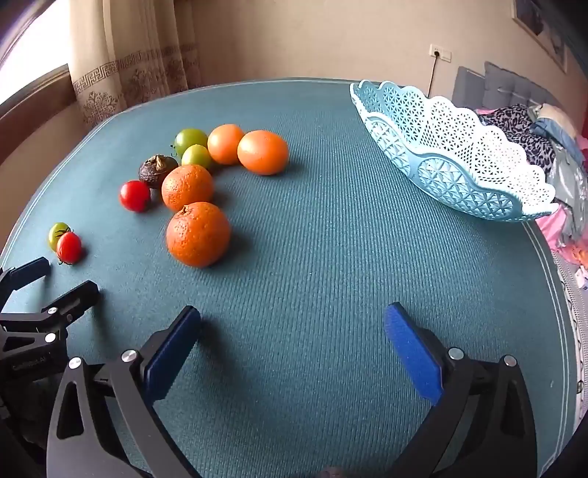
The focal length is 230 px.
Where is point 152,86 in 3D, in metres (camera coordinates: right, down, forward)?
(-0.531, -0.597, 0.583)

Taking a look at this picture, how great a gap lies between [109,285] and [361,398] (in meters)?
0.183

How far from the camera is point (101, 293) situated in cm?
12.6

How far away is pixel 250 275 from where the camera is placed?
0.426 ft

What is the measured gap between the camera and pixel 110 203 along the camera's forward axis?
7.34 inches

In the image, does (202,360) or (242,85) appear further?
(242,85)

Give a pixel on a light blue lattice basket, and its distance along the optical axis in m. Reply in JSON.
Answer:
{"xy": [452, 162], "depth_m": 0.084}

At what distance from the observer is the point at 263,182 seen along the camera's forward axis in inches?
7.01

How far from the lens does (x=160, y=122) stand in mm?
303

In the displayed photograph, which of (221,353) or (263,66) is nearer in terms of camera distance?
(221,353)

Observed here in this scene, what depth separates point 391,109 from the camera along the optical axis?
0.199m

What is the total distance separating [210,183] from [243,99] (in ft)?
0.837

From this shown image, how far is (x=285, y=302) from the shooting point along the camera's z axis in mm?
119

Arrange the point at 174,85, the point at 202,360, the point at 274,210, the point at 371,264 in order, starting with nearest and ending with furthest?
the point at 202,360 < the point at 371,264 < the point at 274,210 < the point at 174,85

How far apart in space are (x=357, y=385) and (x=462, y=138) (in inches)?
10.93

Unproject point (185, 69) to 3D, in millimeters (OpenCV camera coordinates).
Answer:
(-625, -1024, 932)

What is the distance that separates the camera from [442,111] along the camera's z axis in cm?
19.6
